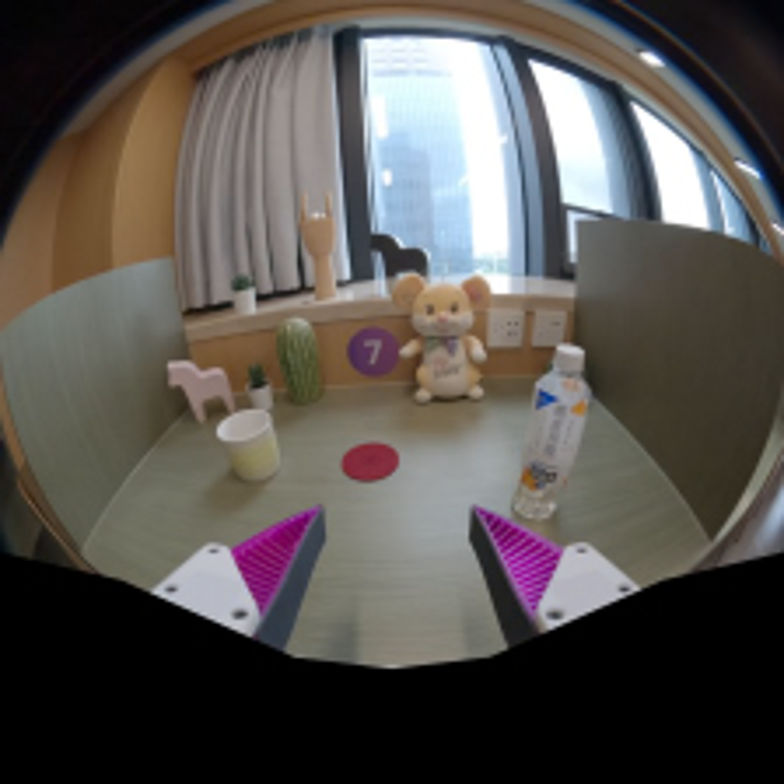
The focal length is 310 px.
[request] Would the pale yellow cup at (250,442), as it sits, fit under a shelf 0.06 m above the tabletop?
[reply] no
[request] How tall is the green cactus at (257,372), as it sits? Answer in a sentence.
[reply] I'd say 0.097 m.
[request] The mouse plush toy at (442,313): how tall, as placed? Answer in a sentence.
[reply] Its top is 0.231 m up.
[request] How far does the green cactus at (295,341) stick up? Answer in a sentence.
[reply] It's 0.170 m tall.
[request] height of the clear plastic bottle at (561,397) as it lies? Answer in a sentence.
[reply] I'd say 0.209 m.
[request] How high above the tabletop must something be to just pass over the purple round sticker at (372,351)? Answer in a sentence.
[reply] Its top is 0.129 m up.
